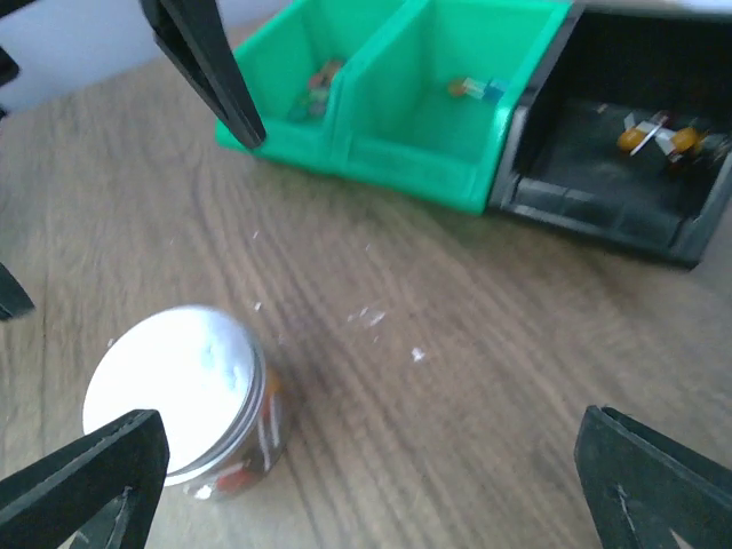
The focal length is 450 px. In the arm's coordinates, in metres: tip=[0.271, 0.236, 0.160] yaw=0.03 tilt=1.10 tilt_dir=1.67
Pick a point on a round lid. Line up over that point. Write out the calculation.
Round lid: at (187, 363)
Going straight down, the gripper lands at: (412, 536)
Offset right in the picture ≈ -0.100 m
Offset up in the picture ≈ 0.065 m
Picture right, in the arm's axes = (cos(yaw), sin(yaw)) = (cos(0.03), sin(0.03)) = (1.000, 0.030)
Picture up, in the arm's axes = (-sin(yaw), cos(yaw)) = (-0.030, 1.000)
Move = offset right × picture right + offset up × picture up = -0.100 × (1.000, 0.030) + 0.065 × (-0.030, 1.000) = (-0.102, 0.062) m
New position = tip + move = (0.271, 0.236) + (-0.102, 0.062) = (0.169, 0.298) m
Length of the move = √((-0.102)² + 0.062²) = 0.119 m
Lined up before moving (within 0.02 m)? 0.119 ≥ 0.02, so no
